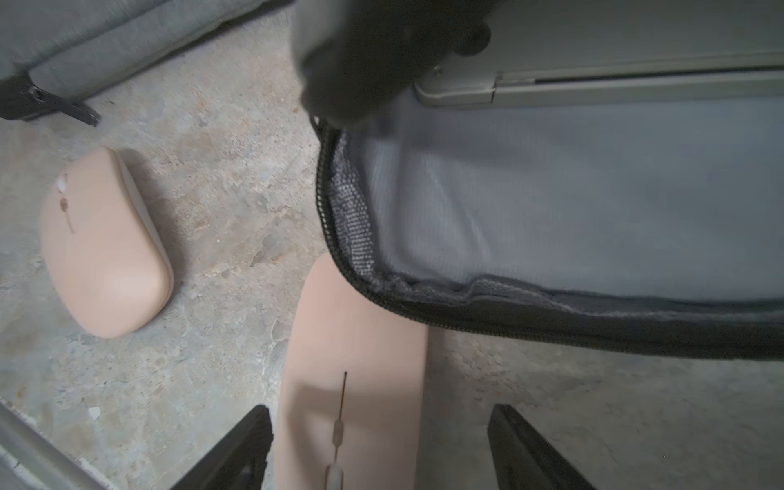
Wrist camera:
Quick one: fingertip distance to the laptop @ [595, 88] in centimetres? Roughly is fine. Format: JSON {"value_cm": 14}
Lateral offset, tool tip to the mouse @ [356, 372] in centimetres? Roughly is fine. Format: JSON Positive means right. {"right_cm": -1}
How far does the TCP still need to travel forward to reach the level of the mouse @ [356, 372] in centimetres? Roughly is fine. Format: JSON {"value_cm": 1}
